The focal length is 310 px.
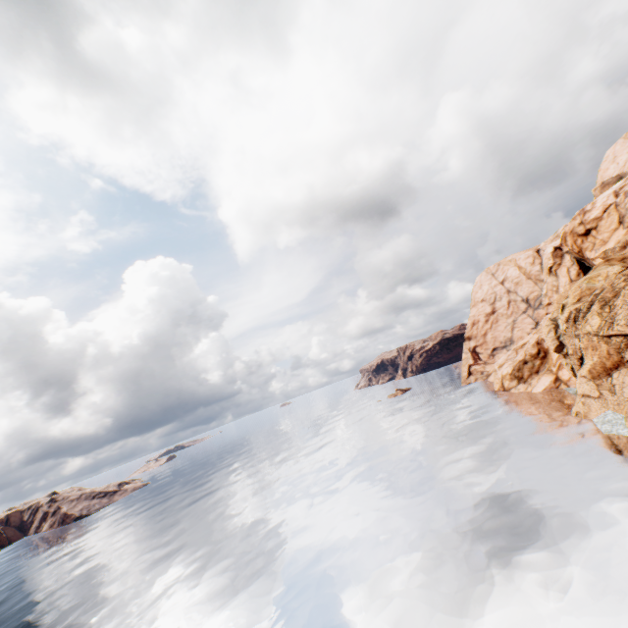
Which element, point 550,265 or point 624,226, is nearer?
point 624,226

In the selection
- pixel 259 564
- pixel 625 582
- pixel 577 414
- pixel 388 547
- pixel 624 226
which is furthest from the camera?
pixel 624 226

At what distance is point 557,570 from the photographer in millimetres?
18000

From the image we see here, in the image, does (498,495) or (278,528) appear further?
(278,528)

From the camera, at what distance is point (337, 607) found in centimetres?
2156

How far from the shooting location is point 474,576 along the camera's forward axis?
19797 millimetres

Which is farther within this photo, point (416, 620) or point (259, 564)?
point (259, 564)

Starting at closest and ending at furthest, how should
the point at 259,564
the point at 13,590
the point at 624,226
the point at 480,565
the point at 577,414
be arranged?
the point at 480,565 < the point at 259,564 < the point at 577,414 < the point at 624,226 < the point at 13,590

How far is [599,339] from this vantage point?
118 feet

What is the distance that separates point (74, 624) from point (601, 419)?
6008 centimetres

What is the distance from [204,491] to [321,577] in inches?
2291

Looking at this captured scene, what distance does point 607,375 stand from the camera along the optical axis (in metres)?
35.3

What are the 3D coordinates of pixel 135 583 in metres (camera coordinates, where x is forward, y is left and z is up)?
(37.50, 21.27, -32.17)

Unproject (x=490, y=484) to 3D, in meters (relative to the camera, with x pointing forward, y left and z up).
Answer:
(29.73, -16.68, -16.12)

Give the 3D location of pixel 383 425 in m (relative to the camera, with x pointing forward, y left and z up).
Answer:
(71.25, -15.70, -25.27)

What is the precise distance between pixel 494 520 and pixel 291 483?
120 feet

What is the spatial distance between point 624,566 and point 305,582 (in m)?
21.1

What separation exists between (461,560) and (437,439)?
28102 mm

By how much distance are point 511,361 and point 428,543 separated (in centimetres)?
4849

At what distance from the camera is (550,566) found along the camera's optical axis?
60.4 feet

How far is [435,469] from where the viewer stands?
37.7 m

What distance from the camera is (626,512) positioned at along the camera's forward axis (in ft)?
66.4

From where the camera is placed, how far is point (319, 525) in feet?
114
